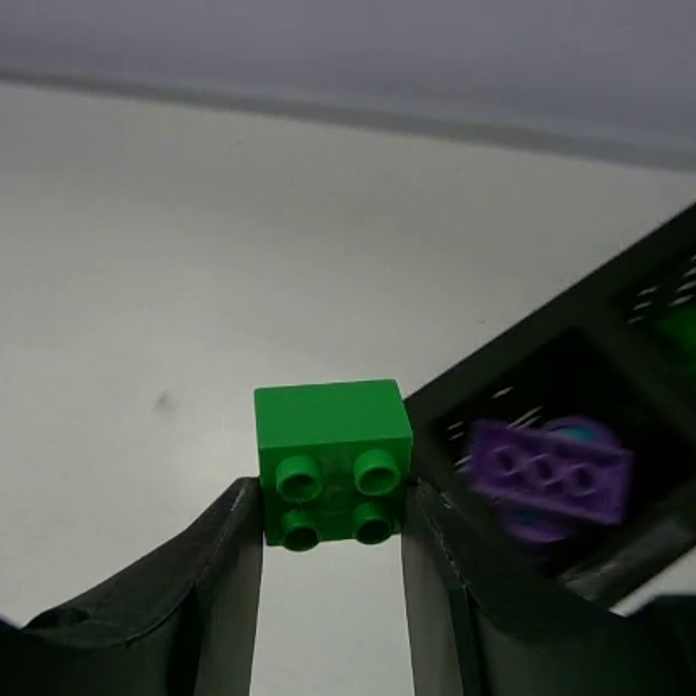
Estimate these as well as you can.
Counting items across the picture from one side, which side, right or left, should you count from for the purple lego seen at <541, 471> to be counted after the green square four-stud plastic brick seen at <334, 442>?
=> Left.
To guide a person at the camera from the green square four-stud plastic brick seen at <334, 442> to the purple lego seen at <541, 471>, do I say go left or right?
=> Right.
